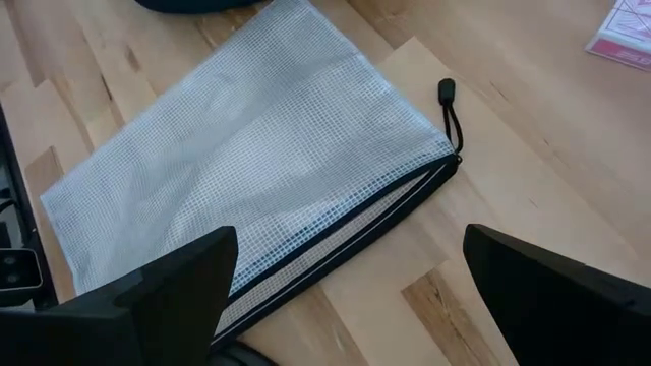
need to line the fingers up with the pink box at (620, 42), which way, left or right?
right
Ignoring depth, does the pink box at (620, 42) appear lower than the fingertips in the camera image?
no
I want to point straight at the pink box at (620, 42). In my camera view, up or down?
up
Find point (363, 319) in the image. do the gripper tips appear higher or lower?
higher
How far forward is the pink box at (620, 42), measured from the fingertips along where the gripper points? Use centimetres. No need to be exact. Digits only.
13
